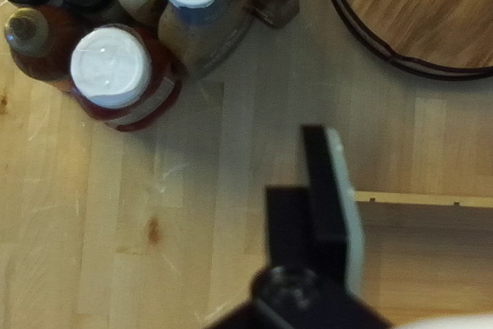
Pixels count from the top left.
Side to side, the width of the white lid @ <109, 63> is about 55 mm.
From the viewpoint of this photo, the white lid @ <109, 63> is 494 mm away.
